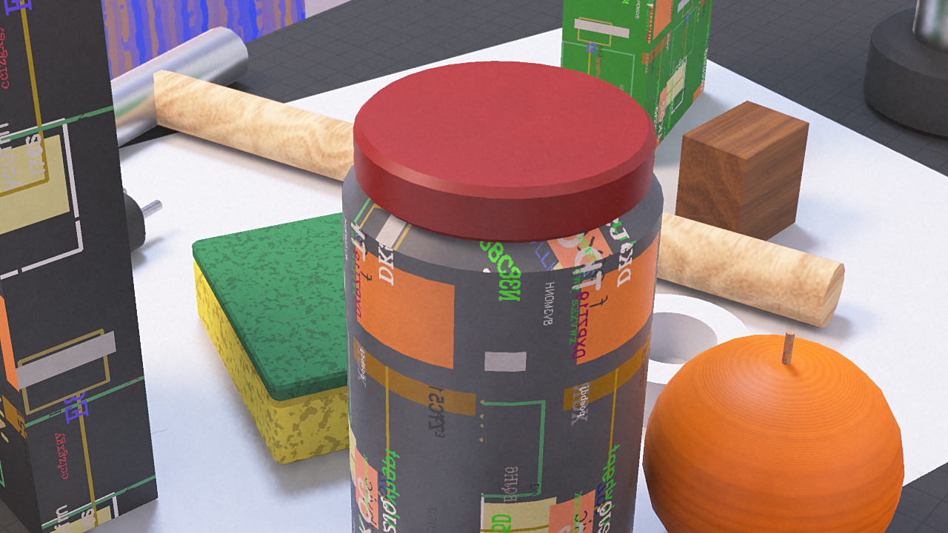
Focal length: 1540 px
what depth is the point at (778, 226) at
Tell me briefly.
Maybe 62.6cm.
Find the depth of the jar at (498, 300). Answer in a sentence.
The jar at (498, 300) sits about 36.6cm away.
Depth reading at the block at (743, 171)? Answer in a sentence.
That's 58.8cm.
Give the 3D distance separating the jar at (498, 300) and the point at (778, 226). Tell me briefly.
roughly 28.7cm
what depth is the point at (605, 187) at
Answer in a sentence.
The point at (605, 187) sits about 36.2cm away.
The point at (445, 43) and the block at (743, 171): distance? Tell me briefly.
Roughly 24.8cm.
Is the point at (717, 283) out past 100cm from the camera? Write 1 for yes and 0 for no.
0
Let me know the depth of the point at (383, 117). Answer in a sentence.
Its depth is about 38.6cm.
